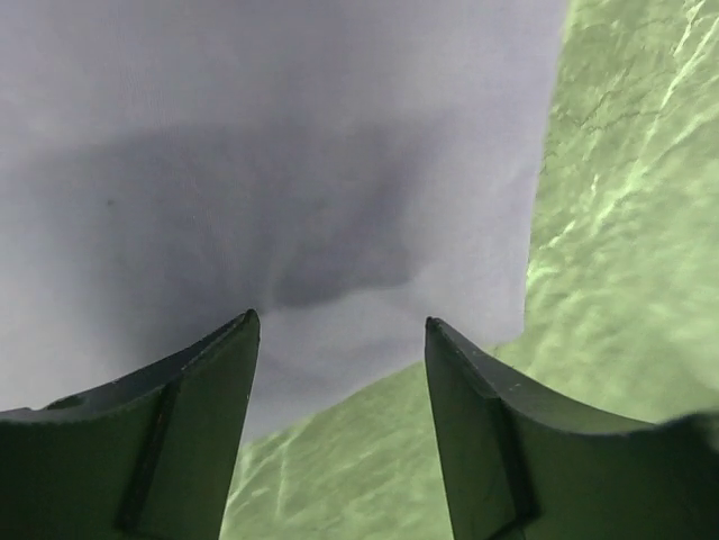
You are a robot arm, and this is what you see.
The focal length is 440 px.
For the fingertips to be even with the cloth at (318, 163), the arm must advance 45 millimeters.
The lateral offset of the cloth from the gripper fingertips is 8 millimeters to the left.
